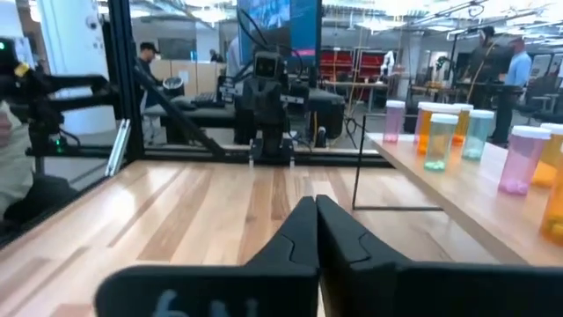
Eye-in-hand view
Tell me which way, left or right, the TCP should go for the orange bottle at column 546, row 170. right
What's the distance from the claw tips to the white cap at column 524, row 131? 25.3 cm
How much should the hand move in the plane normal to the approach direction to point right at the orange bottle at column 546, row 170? right by 25.2 cm, down by 5.5 cm
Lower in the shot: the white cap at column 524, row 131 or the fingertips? the fingertips
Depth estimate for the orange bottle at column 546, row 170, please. 28.4 cm
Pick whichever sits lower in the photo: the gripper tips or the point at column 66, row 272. the point at column 66, row 272
